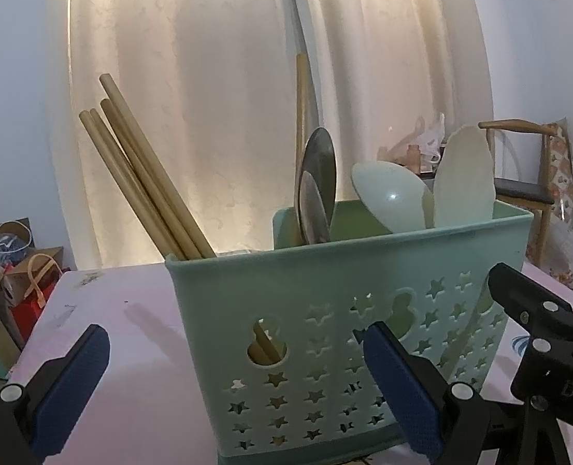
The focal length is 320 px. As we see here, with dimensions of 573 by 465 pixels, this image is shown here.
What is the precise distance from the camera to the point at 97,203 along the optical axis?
1.166m

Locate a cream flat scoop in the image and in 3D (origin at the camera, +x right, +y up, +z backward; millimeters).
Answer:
[463, 179], at (82, 24, -128)

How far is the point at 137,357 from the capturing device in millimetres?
269

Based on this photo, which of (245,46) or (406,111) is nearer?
(245,46)

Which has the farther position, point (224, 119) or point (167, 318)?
point (224, 119)

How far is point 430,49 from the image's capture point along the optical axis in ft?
4.391

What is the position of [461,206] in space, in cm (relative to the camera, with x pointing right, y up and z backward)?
(8.0, 1.2, -12.9)

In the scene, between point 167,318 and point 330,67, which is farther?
point 330,67

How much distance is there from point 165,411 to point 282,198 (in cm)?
120.4

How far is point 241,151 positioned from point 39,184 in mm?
839

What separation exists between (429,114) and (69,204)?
1741 mm

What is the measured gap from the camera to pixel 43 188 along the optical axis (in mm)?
950

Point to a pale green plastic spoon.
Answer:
(388, 197)

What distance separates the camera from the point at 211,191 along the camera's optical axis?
1297 mm

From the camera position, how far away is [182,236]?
101mm

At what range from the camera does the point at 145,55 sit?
1.034 meters

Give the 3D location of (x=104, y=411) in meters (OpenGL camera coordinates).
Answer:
(-0.146, -0.150, -0.201)

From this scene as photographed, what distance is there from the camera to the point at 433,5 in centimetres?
121.5

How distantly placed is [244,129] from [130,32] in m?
0.637
